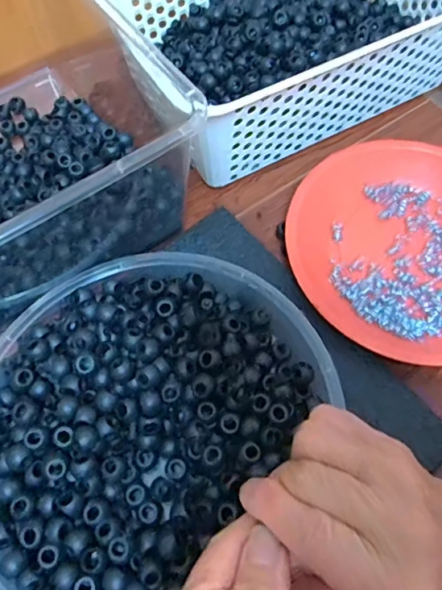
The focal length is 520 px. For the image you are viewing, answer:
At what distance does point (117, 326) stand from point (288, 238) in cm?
14.7

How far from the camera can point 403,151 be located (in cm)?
44.3

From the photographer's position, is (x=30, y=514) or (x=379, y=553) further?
(x=30, y=514)

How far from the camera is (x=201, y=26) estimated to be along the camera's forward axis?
0.466 meters

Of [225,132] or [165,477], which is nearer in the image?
[165,477]

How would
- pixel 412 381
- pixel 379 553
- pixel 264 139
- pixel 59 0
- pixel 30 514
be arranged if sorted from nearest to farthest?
pixel 379 553, pixel 30 514, pixel 412 381, pixel 264 139, pixel 59 0

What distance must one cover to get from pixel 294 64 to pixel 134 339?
10.31 inches

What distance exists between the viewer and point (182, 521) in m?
0.319

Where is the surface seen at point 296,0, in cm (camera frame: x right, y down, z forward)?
(7.3, -28.5, 47.6)

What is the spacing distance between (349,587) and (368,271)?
9.86 inches

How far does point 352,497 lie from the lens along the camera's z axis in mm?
227

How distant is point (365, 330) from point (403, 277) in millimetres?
62

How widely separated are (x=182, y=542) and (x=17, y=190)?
0.300 metres

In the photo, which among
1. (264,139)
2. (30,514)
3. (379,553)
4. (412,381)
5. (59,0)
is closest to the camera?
(379,553)

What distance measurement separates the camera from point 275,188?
1.517 feet

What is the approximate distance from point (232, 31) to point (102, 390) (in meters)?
0.326

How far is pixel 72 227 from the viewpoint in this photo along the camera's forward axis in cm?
38.8

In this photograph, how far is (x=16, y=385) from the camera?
35.2 centimetres

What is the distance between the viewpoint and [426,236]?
0.425 metres

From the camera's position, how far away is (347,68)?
392 millimetres

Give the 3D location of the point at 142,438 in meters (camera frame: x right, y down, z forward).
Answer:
(-0.049, 0.090, 0.346)

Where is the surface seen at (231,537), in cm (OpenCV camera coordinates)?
(0.5, 10.5, 24.3)

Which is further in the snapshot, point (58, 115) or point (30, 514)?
point (58, 115)
